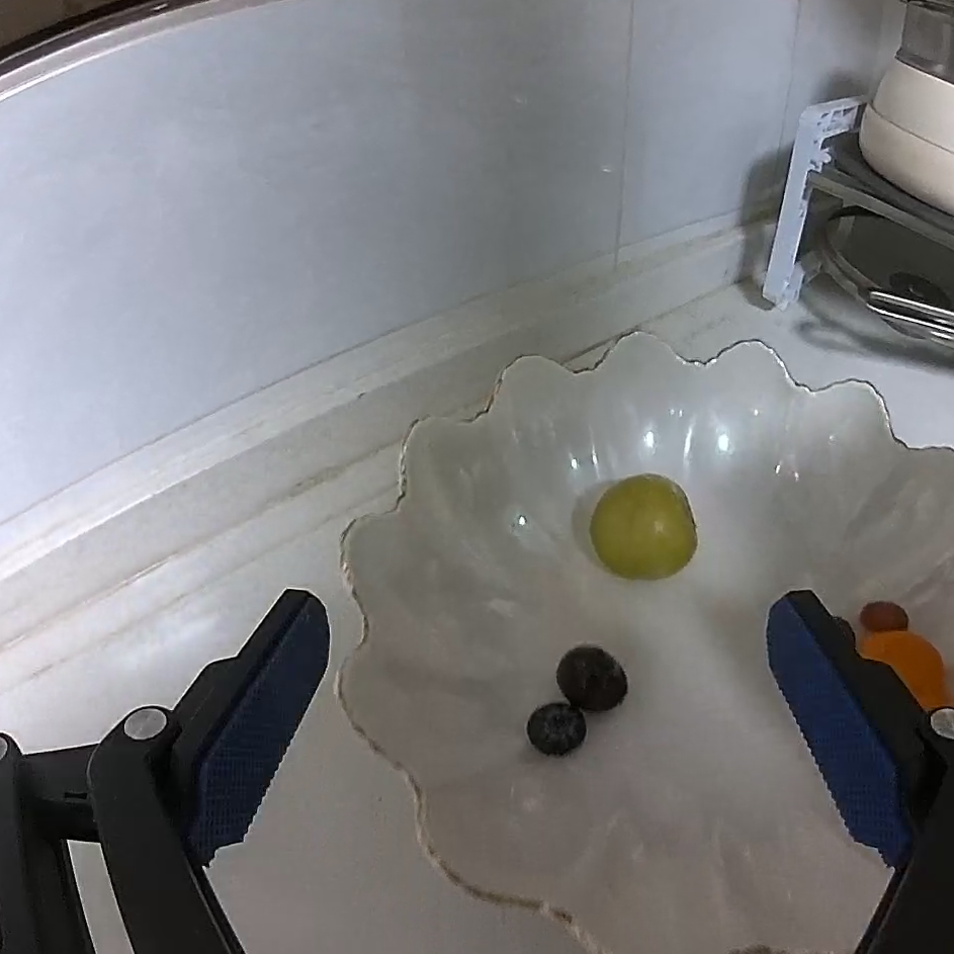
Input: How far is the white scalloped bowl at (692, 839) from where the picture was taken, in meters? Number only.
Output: 0.192
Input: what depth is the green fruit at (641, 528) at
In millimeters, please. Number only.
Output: 257
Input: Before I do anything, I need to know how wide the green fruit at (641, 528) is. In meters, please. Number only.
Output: 0.046
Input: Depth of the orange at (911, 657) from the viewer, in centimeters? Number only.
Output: 20.5
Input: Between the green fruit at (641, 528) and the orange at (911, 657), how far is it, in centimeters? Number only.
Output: 12.7
